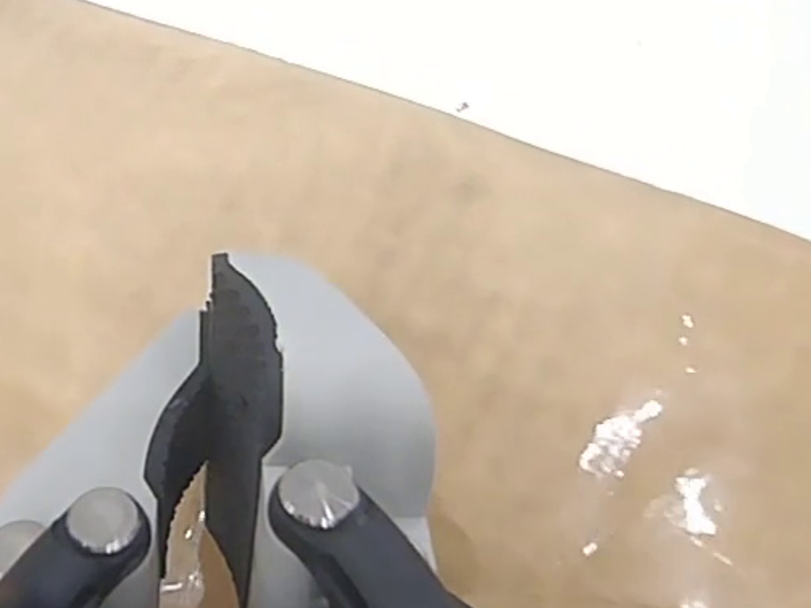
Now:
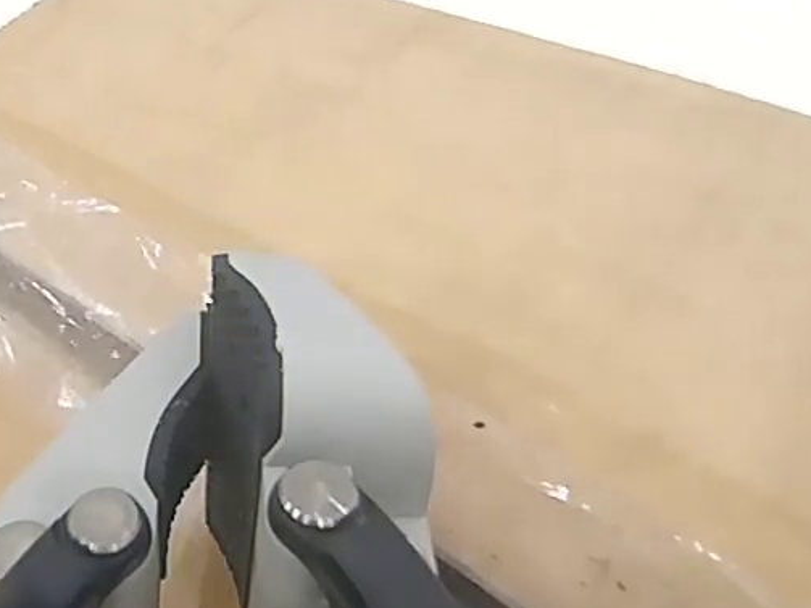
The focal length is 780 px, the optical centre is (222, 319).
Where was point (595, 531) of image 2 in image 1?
hidden
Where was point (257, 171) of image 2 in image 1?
out of view
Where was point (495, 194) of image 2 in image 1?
[28, 193]
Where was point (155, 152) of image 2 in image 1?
out of view
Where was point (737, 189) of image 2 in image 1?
[252, 171]
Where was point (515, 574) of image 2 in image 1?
out of view
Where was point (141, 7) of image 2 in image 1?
out of view
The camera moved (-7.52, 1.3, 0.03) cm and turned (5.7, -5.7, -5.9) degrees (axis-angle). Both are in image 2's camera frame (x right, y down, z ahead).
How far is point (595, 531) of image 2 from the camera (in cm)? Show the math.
Same point in image 1: hidden, so can't triangulate
Depth by eye ≈ 11.3 cm
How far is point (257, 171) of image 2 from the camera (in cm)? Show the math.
Same point in image 1: out of view, so can't triangulate
Depth by eye ≈ 17.5 cm
